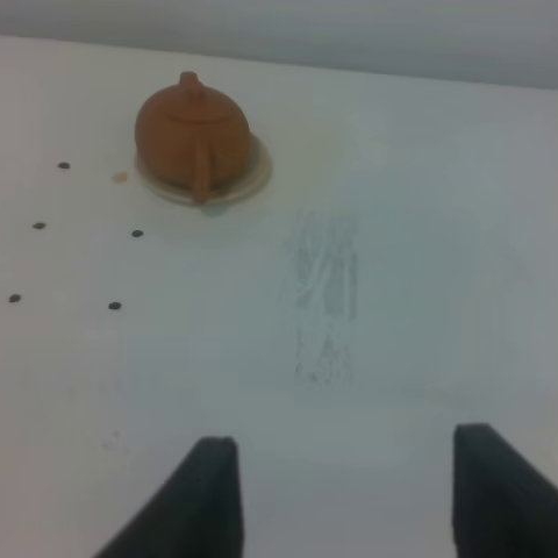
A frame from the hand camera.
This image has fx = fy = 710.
**Gripper needs to go left or right to reach the brown teapot?**
Left

**Along the line the hand is pointing, how far ahead of the fingertips does the brown teapot lie?**
About 43.1 cm

